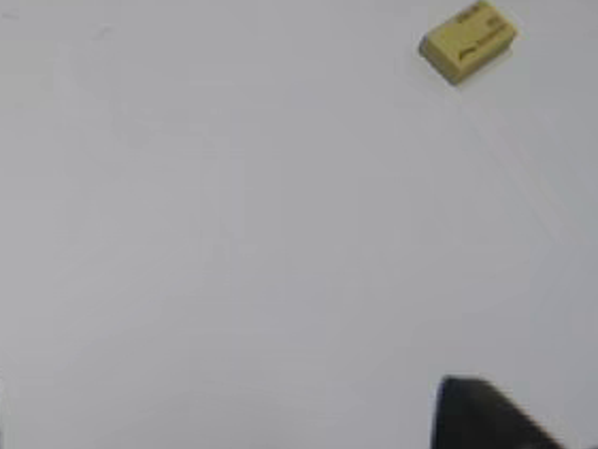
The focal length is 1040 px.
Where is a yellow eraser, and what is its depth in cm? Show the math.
Pixel: (460, 45)
Edge pixels: (434, 65), (502, 16)
Apparent size = sqrt((502 - 434)**2 + (65 - 16)**2) = 84 px
True size ~ 3.4 cm
Depth = focal length * true size / apparent size = 1040 * 3.4 / 84 = 42.1 cm
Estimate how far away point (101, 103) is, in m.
0.392
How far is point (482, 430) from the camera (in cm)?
10.2
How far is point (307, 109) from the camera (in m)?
0.400
